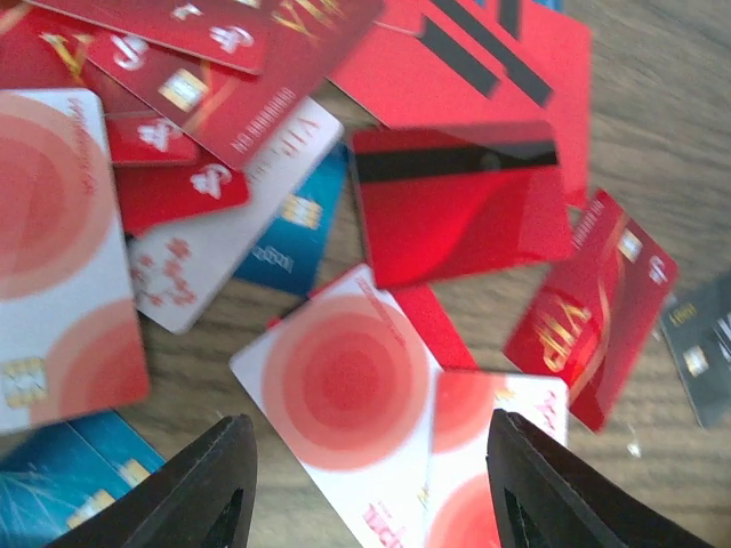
Operator: Along the image's horizontal, which way should someone push the black VIP card located at 697,324 to move it toward the red credit card located at 583,331, left or right?
Robot: left
Operator: To shift a zoomed-in viewing window from the black VIP card located at 697,324 over to the red credit card located at 583,331, would the window move right or left?
Robot: left
